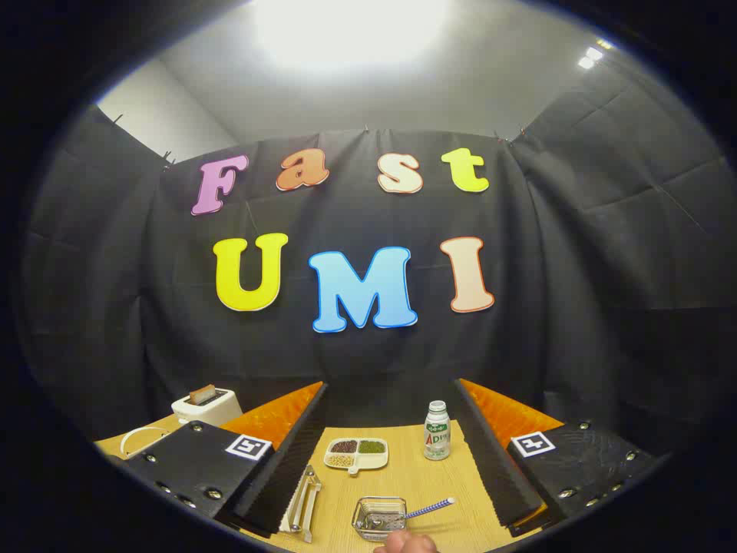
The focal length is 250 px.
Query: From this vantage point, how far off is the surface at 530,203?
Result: I'd say 808 millimeters.
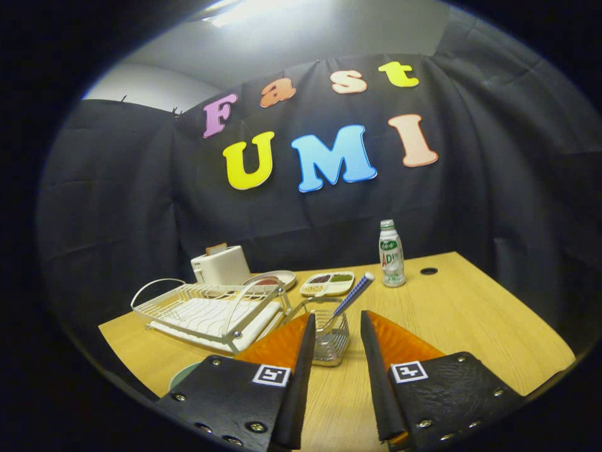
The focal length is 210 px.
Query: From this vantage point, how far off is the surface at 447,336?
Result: I'd say 211 millimeters.
